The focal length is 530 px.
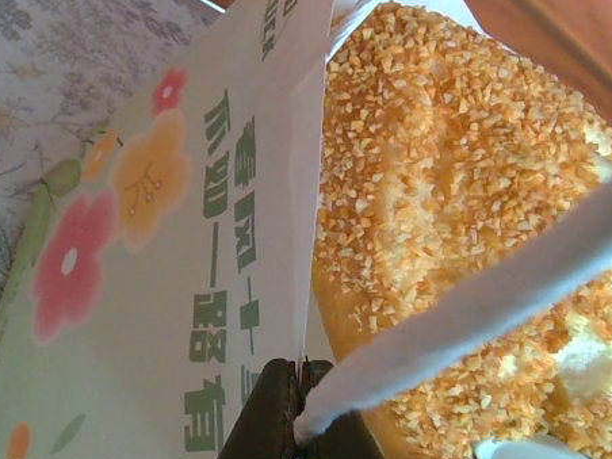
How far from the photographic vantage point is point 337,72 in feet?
0.438

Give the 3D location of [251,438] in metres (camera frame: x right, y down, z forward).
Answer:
(-0.007, 0.025, 0.065)

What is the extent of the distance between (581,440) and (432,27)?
104 millimetres

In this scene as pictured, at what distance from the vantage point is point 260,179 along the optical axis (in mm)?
141

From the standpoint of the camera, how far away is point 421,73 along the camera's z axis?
132mm

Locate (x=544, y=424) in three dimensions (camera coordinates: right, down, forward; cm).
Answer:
(5.5, 4.5, 12.5)

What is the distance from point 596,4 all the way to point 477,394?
1.922ft

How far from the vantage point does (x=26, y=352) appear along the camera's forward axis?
0.250m

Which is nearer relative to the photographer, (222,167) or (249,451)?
(249,451)

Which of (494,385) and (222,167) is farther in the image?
(222,167)

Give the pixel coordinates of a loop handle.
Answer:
[531, 272]

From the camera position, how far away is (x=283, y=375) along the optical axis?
0.083 metres

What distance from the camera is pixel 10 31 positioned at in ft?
1.170

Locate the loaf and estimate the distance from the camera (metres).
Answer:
(463, 205), 0.128 metres

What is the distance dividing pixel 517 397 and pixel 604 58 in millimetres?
642

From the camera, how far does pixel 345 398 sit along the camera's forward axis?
7.6 cm

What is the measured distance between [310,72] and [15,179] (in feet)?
0.879

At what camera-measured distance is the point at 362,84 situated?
5.17 inches

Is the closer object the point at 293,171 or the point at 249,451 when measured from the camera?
the point at 249,451
